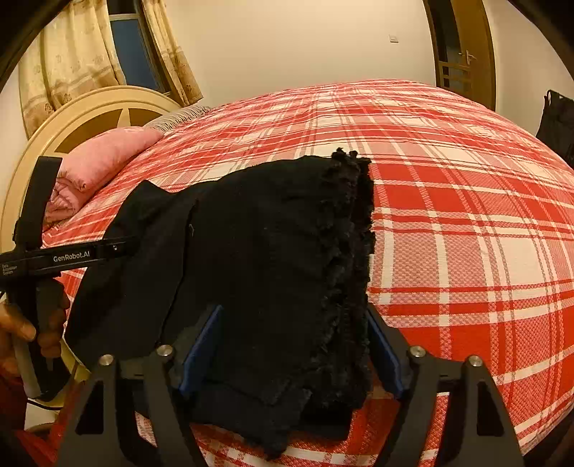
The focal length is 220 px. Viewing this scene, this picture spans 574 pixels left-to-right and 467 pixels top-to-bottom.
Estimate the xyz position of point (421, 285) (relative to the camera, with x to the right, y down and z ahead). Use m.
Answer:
(0.081, 0.024, 0.116)

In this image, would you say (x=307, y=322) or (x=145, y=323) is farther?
(x=145, y=323)

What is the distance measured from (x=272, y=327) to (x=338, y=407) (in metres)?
0.049

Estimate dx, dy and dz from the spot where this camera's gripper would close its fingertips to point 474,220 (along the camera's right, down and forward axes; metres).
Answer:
(0.149, -0.057, 0.001)

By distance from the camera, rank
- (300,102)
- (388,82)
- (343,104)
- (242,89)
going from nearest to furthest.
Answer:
(343,104) < (300,102) < (388,82) < (242,89)

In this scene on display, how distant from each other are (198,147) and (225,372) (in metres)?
0.507

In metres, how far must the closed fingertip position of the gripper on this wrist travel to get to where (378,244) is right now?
0.072

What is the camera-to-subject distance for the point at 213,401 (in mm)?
81

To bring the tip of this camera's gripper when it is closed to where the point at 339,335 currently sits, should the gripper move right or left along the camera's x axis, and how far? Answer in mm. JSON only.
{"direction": "right", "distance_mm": 20}

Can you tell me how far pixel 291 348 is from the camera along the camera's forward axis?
0.286 ft

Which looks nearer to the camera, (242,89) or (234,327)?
(234,327)

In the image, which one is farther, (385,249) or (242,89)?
(242,89)

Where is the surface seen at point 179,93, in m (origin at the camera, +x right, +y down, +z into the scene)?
(-0.944, -1.315, 1.379)

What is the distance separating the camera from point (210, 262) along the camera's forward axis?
5.04 inches

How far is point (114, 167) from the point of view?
1.987 ft

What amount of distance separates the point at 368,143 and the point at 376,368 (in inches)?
10.41

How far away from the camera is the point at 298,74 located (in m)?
1.573

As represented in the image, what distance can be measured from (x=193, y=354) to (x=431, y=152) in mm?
299

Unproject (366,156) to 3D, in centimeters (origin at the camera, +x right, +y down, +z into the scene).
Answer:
(8.9, -10.3, 22.5)

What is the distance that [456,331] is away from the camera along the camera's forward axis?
3.59 inches

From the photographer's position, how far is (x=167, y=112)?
133.3cm

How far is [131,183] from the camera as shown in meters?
0.437

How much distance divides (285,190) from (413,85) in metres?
1.200

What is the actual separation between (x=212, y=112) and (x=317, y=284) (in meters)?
1.363

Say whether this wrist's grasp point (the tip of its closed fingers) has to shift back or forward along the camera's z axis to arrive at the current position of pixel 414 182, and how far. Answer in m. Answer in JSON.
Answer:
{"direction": "forward", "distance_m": 0.046}

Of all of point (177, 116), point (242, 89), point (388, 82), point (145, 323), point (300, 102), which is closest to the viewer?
point (145, 323)

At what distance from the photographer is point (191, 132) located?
0.684 meters
